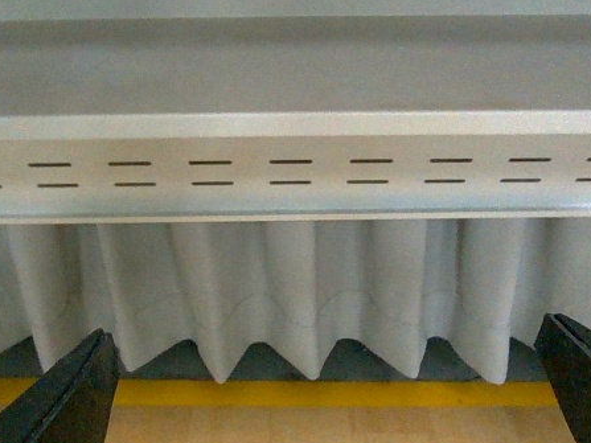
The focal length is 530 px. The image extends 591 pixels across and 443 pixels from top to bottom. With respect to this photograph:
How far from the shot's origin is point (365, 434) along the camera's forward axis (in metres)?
0.742

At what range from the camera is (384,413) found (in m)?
0.757

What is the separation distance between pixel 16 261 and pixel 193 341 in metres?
0.276

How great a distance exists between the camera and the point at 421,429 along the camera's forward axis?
0.748 metres

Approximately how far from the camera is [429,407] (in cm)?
76.0

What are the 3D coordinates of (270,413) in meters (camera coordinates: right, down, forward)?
(-0.036, 0.273, 0.749)

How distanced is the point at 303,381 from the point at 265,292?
0.142 meters

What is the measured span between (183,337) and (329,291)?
23.3 centimetres

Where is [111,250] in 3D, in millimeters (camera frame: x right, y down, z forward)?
(-260, 41, 730)

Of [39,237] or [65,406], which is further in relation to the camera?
[39,237]

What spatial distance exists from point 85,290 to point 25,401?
0.780m

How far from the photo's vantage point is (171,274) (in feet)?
2.600

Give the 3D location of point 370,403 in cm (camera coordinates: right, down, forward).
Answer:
(10.7, 26.1, 76.2)

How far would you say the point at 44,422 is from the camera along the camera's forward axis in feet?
0.243

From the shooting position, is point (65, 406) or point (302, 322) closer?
point (65, 406)

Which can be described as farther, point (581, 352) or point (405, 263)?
point (405, 263)

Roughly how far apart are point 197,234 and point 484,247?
0.401 meters

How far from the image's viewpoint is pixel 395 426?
74.9 centimetres

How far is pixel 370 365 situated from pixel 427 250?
189 mm

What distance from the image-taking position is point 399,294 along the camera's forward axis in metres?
0.792

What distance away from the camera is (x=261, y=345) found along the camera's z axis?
31.29 inches
